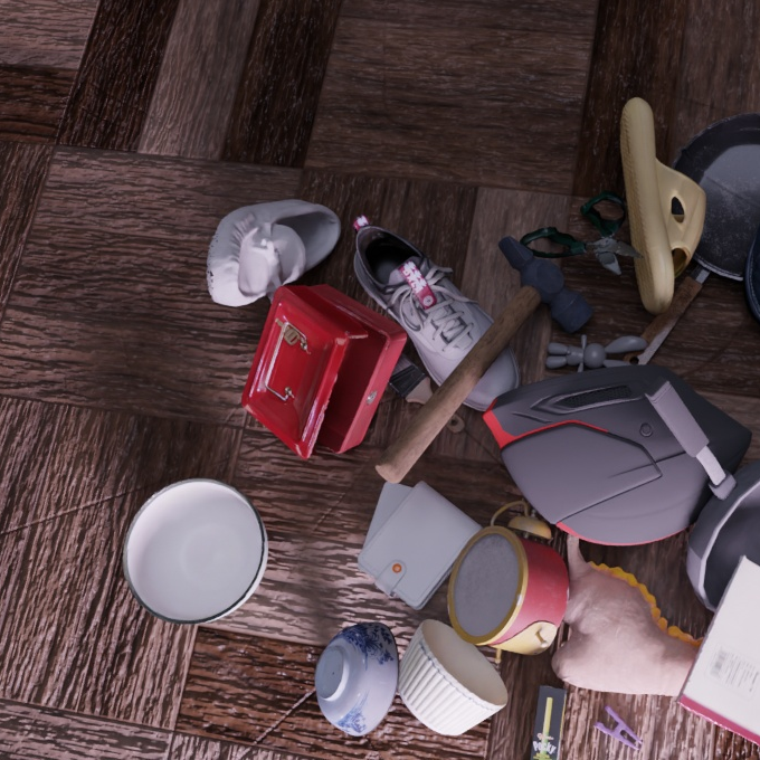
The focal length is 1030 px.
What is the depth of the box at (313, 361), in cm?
111.6
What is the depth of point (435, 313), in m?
1.083
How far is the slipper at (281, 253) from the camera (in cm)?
112.7
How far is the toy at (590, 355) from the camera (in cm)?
113.8
